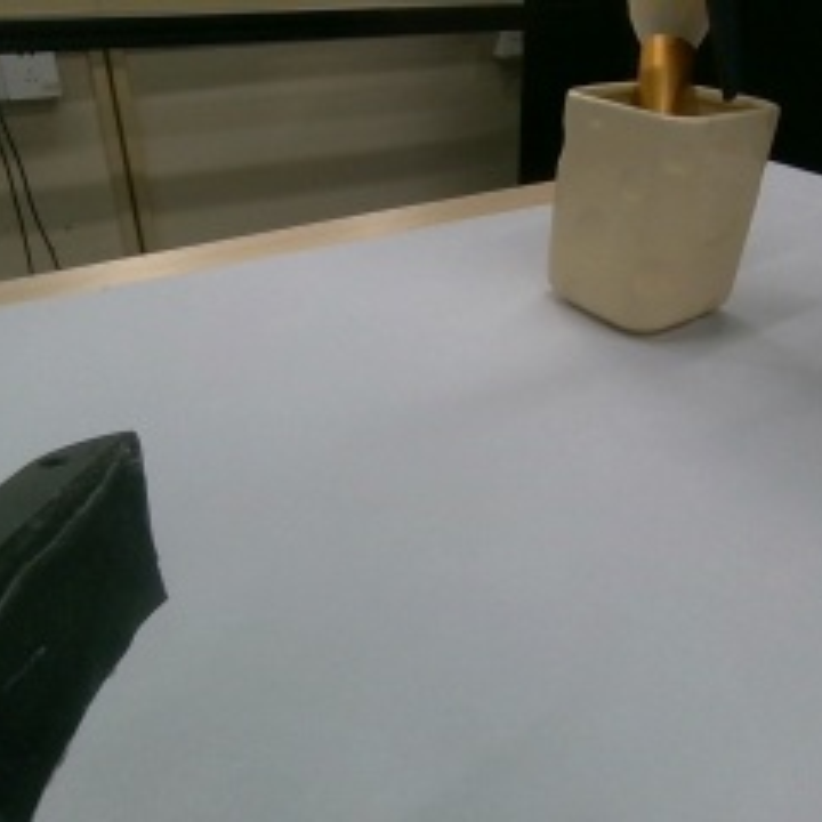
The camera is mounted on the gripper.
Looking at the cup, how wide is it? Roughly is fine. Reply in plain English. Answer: Looks like 10cm.
